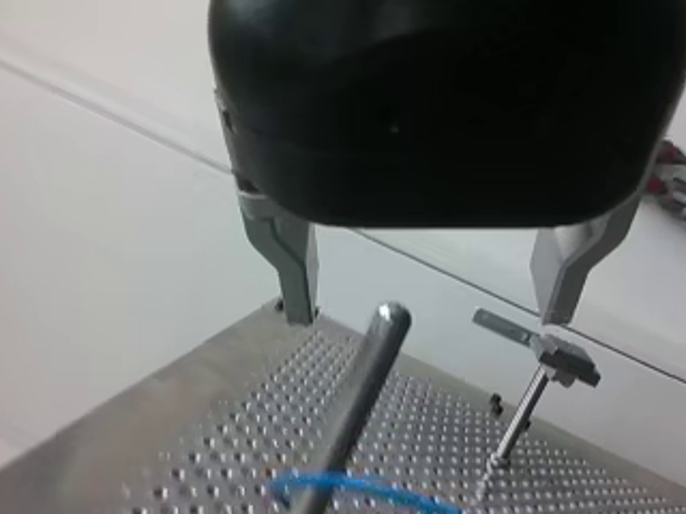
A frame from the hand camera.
Figure out whether the surface at column 678, row 437 or the upright post @ column 365, row 386 is nearer the camera.
The upright post @ column 365, row 386 is in front.
How much distance separates the camera from the surface at column 609, row 326? (Unit: millimeters) No need to be exact.
About 1195 mm from the camera.
How far away from the viewer does the surface at column 489, row 328 sit? (Unit: millimeters) No need to be exact.
Somewhere near 1108 mm.
What is the Euclidean distance between the upright post @ column 365, row 386 and the surface at column 601, row 266? (Unit: millimeters) No need to be exact.
They're about 1203 mm apart.
Give the depth of the surface at column 601, row 266 relative to the camera. (Unit: millimeters) No need to be exact.
Roughly 1286 mm.
the depth at the surface at column 624, row 437? (Unit: millimeters) No need to be exact.
I'd say 1102 mm.
